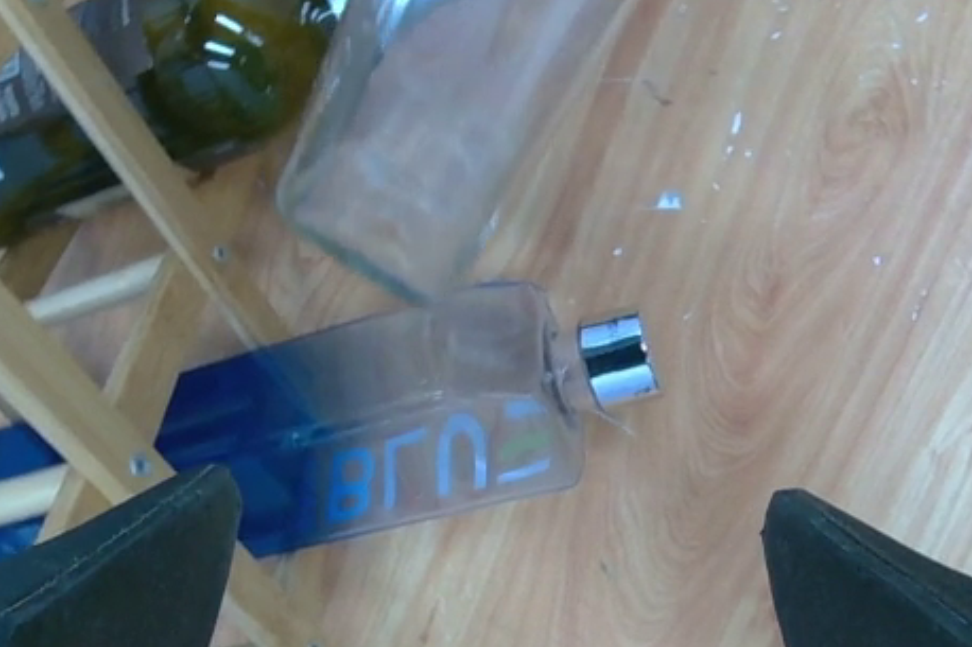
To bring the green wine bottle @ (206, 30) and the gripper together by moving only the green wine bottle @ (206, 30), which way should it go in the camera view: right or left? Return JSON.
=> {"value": "right"}
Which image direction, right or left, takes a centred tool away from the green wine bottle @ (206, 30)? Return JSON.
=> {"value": "right"}
